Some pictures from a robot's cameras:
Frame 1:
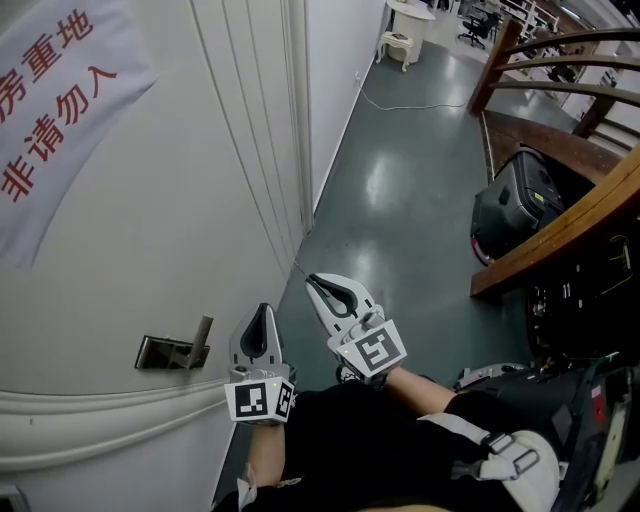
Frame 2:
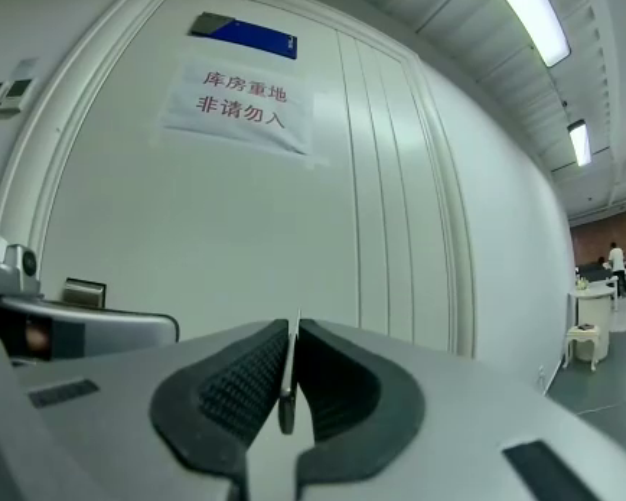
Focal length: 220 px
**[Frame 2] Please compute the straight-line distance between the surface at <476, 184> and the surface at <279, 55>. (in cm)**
83.4cm

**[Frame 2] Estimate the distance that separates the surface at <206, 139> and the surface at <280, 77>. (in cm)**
25.5cm

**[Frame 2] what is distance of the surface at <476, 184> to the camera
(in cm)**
72.8cm

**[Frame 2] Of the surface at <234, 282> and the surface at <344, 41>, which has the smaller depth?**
the surface at <234, 282>

